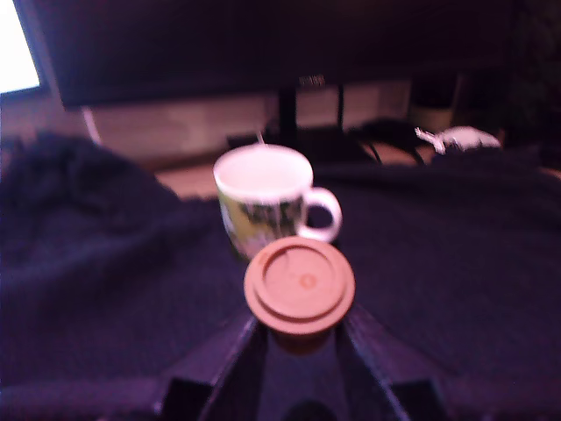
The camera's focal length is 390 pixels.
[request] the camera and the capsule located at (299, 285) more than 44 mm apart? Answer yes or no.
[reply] yes
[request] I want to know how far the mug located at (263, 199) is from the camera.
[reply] I'd estimate 303 mm.
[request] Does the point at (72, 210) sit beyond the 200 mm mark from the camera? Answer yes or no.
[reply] yes
